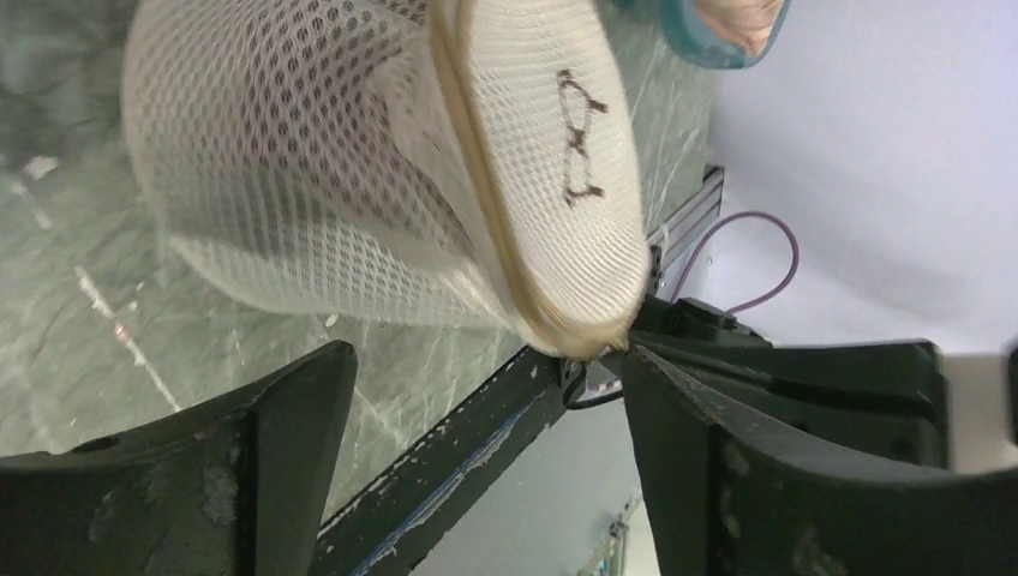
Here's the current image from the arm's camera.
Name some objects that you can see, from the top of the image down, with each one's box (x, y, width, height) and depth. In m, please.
white mesh cap: [122, 0, 526, 358]; 0.142 m
teal plastic container: [659, 0, 133, 70]; 0.318 m

